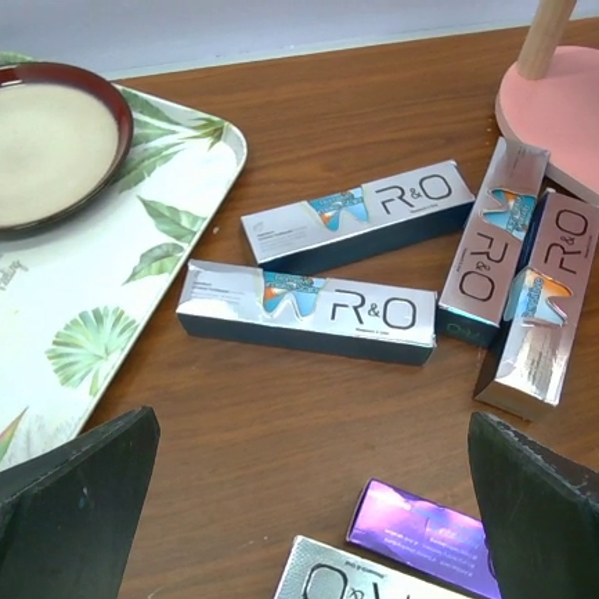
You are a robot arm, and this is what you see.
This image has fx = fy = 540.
Pretend the robot grabs the purple box @ (412,531) and brings it to the tray @ (14,335). Does the gripper carry it left or right in the frame? Answer: left
Going by the picture alone, is the tray @ (14,335) up or down from the purple box @ (412,531)? One word. Answer: up
